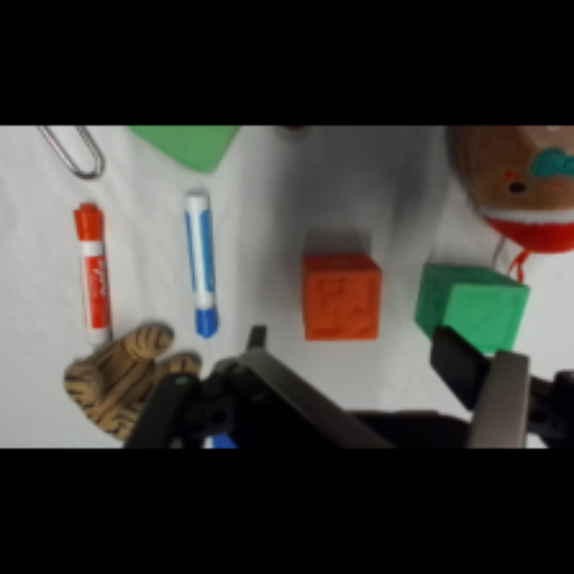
How far off is point column 193, row 283 from whoever took this picture?
(1) 21.8 inches (2) 10.4 inches
-> (2) 10.4 inches
Which is farther from the spot the photo was taken from, point column 62, row 162 or point column 416, row 403?
(1) point column 416, row 403 (2) point column 62, row 162
-> (1) point column 416, row 403
Quick one: point column 490, row 267 or point column 531, row 219, which is farther out from the camera?
(1) point column 531, row 219 (2) point column 490, row 267
-> (2) point column 490, row 267
